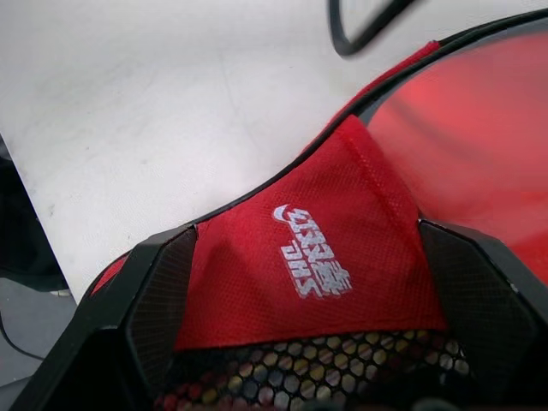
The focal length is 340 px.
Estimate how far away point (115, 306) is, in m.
0.06
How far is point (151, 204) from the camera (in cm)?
14.7
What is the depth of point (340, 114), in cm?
13.5
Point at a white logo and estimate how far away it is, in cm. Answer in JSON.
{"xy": [318, 274], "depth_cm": 10.0}
